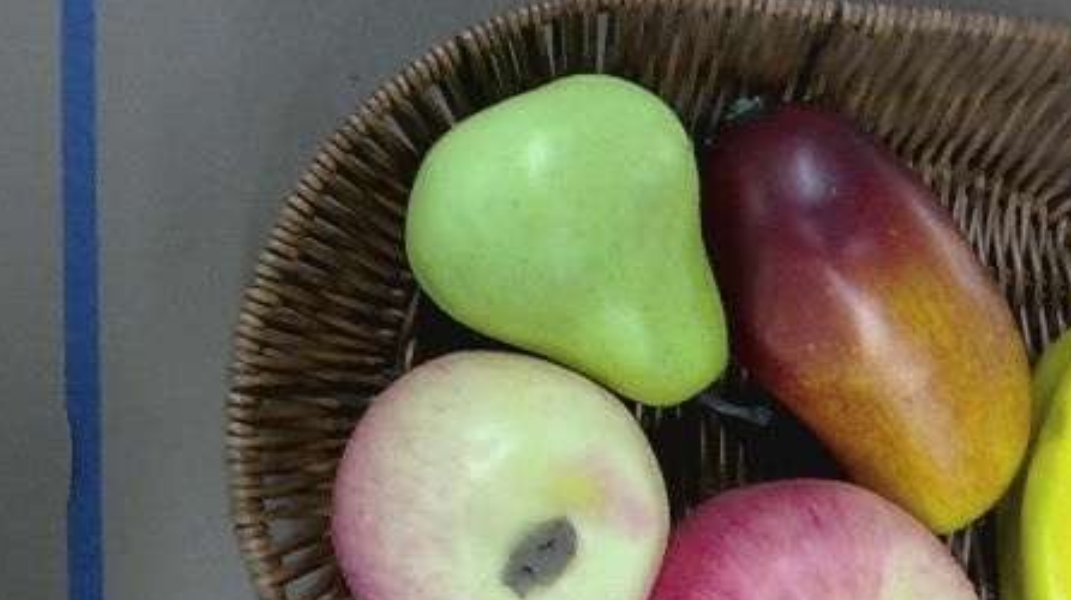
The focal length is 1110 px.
width (the green pear) ... 7 cm
camera proximity the red mango vs the wicker basket ... The red mango
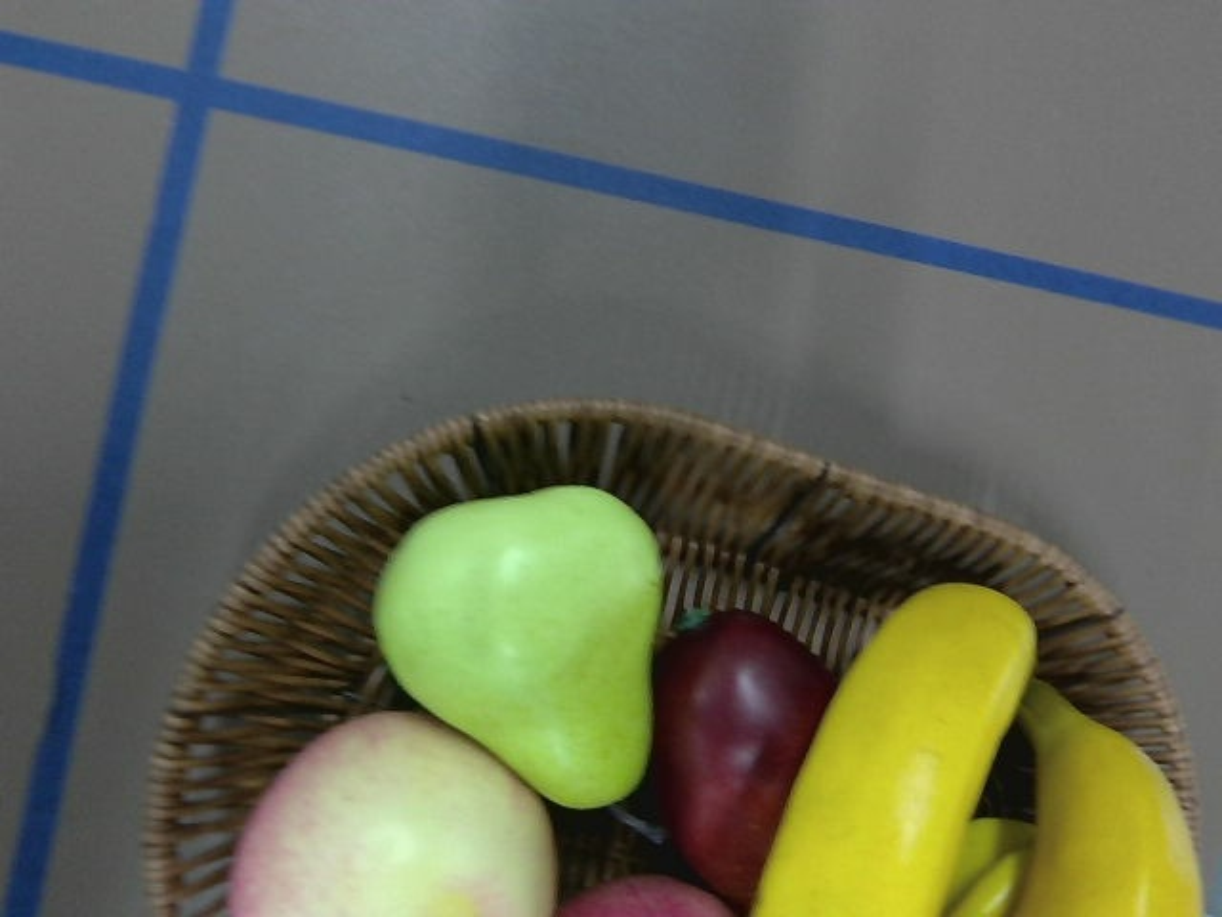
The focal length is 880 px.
camera proximity the green pear located at [516, 602] vs the wicker basket ... The green pear
